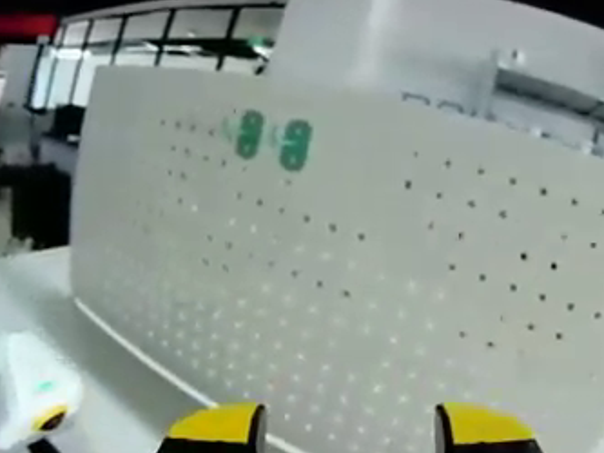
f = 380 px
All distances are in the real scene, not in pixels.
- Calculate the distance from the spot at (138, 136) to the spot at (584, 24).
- 299.0 centimetres.
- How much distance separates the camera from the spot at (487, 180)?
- 26.1 centimetres.
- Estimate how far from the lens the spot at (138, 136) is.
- 43.0 centimetres.
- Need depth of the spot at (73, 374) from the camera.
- 18.1 centimetres.
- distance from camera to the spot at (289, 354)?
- 35.8 centimetres.
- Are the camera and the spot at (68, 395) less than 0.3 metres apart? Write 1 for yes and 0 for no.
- 1
